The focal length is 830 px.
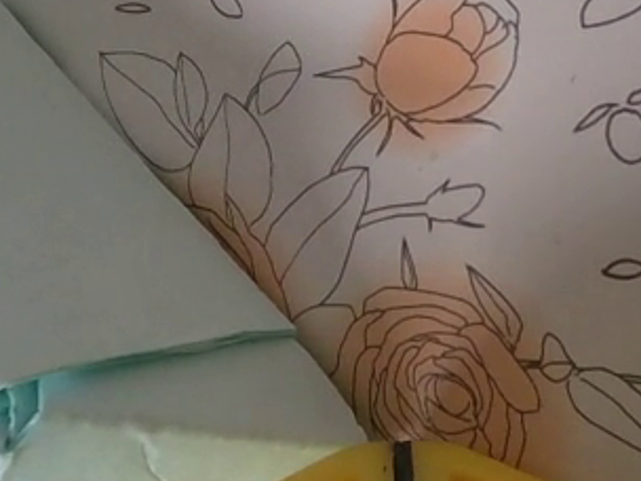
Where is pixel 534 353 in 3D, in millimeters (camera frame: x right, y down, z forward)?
(23, 12, 88)

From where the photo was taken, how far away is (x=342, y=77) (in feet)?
0.33

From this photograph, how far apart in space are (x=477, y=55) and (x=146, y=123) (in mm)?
55

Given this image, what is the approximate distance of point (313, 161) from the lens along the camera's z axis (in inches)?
4.13

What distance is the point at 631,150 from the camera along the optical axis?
0.264ft

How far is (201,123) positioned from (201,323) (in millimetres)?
34

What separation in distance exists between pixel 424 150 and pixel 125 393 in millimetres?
42

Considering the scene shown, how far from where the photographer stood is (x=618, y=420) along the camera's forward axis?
8.3 centimetres

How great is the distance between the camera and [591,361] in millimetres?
84

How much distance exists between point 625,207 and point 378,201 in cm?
3.0

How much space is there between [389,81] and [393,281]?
0.02m

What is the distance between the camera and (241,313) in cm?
10.0

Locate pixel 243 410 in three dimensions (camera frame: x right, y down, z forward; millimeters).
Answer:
(-8, 18, 90)

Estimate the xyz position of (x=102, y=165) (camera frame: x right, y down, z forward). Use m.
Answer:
(-0.029, -0.010, 0.113)

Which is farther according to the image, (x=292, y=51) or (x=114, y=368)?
(x=292, y=51)

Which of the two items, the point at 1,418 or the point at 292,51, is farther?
the point at 292,51

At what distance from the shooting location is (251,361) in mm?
98

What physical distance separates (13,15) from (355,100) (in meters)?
0.07

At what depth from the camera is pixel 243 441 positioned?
8.7cm

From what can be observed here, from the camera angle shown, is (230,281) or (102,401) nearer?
(102,401)

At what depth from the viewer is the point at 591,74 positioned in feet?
0.27
